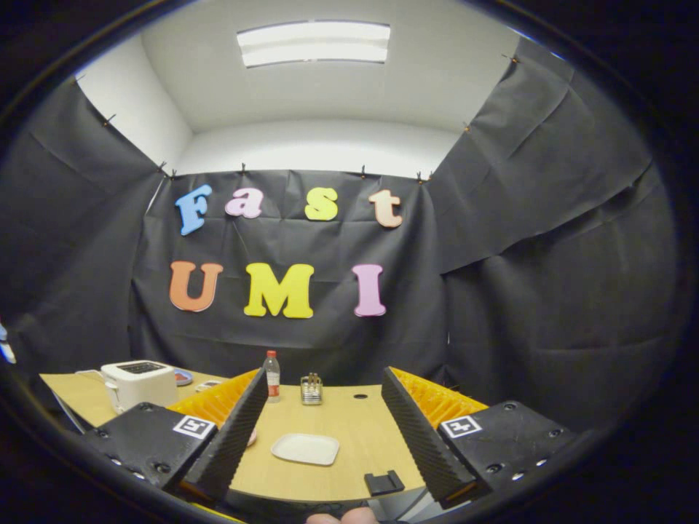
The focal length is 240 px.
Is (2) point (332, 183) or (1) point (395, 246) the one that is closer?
(1) point (395, 246)

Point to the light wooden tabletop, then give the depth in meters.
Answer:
[362,429], 0.477 meters

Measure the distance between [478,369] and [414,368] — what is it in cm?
36.4

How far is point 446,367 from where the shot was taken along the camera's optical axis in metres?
1.027

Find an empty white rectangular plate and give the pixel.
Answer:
(305, 448)

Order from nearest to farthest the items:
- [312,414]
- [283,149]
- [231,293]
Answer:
[312,414], [231,293], [283,149]

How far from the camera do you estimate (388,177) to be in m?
1.487

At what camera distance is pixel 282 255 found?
122.7 cm

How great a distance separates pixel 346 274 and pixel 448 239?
605mm

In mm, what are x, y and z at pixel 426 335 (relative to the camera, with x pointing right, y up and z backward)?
(406, -433, -1125)

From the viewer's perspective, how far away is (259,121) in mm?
1997

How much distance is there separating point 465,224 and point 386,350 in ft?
2.736

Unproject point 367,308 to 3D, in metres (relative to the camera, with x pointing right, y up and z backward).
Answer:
(0.093, -0.275, -1.182)

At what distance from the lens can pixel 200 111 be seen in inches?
63.61

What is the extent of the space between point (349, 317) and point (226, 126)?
2636 mm

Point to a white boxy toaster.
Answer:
(138, 383)

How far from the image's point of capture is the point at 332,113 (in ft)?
6.588

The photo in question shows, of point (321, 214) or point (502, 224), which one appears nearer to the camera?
point (502, 224)

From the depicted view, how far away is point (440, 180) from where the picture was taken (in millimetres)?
1303

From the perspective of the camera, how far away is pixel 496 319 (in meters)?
0.776
